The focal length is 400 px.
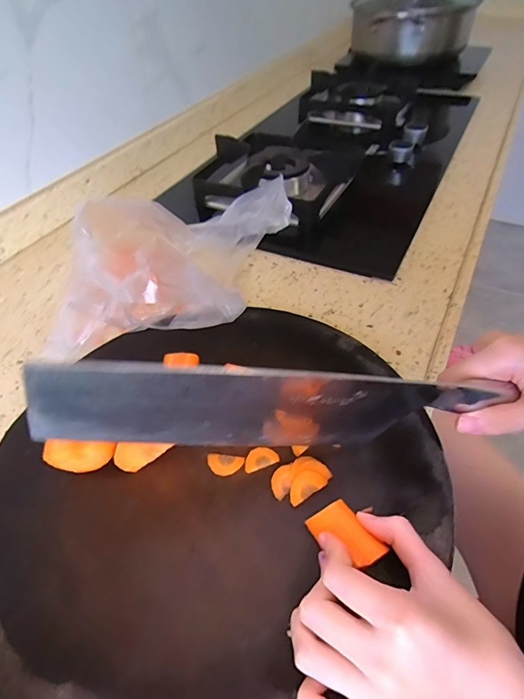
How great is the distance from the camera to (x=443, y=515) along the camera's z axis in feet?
0.849

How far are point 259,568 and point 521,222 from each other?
230.9cm

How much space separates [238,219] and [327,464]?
0.275 meters

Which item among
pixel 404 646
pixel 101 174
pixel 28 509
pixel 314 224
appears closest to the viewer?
pixel 404 646

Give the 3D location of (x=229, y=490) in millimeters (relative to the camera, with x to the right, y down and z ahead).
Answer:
(-23, 99, 283)

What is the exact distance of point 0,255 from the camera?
57.0 cm

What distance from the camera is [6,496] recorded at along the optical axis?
0.283 meters

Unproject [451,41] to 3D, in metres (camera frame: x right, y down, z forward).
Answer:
(0.496, -0.806, 1.055)

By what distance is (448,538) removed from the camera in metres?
0.249

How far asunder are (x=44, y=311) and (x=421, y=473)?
0.455 metres

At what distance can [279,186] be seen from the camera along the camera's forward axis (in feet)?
1.384

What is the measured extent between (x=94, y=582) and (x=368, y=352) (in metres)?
0.268

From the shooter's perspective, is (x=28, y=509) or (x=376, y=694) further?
(x=28, y=509)

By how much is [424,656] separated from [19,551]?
0.245 metres

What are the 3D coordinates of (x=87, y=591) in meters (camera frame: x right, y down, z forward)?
(-0.106, 0.147, 0.244)

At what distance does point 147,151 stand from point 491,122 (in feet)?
2.305

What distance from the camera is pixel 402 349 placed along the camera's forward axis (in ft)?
1.380

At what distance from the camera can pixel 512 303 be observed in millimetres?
1712

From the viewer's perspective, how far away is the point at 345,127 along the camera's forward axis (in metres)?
0.907

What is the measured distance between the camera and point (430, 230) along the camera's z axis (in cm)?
56.8

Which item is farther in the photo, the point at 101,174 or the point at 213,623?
the point at 101,174

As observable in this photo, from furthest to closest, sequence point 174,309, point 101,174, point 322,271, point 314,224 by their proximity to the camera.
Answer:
point 101,174 > point 314,224 > point 322,271 > point 174,309

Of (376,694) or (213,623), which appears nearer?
(376,694)
